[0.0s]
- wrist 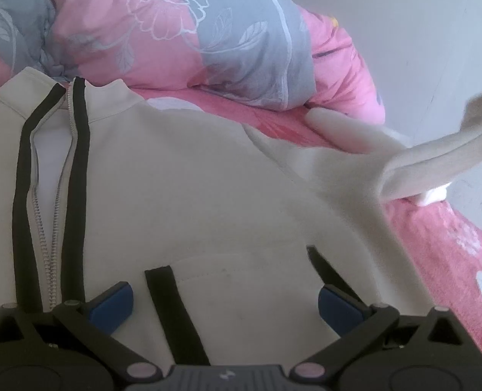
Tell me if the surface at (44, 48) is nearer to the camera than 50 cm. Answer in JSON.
{"estimate": true}
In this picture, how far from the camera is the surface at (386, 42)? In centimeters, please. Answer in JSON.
{"estimate_cm": 120.7}
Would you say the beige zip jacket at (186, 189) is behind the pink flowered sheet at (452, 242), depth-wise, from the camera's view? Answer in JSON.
{"estimate": false}
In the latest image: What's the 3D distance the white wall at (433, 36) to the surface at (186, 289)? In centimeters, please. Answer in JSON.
{"estimate_cm": 155.2}
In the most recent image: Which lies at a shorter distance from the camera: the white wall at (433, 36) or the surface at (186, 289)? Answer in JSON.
{"estimate": "surface at (186, 289)"}
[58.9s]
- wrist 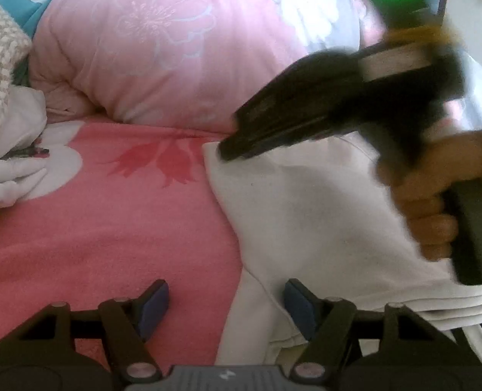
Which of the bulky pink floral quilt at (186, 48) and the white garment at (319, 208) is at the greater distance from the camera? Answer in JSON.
{"estimate": "bulky pink floral quilt"}
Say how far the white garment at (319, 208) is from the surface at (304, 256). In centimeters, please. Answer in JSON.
{"estimate_cm": 4.4}
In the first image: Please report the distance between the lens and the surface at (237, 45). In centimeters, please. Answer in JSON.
{"estimate_cm": 41.0}
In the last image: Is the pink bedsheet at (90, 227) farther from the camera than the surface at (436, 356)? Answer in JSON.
{"estimate": true}
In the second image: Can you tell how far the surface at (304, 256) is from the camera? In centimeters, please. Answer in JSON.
{"estimate_cm": 16.8}
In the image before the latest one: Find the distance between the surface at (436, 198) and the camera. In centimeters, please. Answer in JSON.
{"estimate_cm": 45.0}
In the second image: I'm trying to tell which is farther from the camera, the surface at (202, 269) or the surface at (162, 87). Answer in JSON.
{"estimate": "surface at (162, 87)"}
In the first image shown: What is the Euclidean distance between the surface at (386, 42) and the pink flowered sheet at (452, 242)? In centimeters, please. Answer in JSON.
{"estimate_cm": 130.8}
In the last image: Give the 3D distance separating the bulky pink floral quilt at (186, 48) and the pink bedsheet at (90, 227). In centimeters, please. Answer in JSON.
{"estimate_cm": 20.2}
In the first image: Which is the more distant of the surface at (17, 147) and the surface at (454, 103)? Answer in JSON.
{"estimate": "surface at (454, 103)"}
